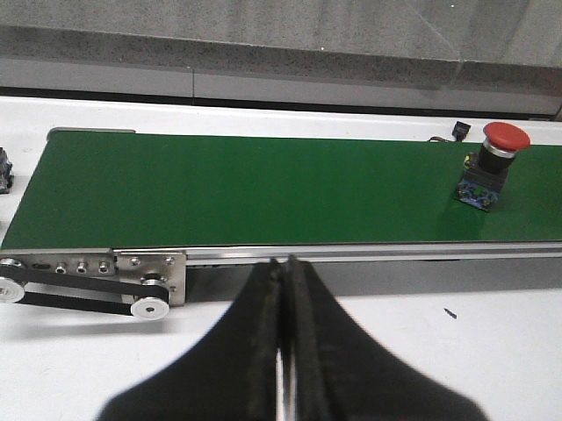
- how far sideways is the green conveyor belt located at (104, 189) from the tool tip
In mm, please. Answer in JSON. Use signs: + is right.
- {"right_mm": -146}
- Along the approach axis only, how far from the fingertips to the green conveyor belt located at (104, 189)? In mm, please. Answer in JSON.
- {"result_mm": 248}
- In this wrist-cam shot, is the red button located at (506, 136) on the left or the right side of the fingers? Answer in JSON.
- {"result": "right"}
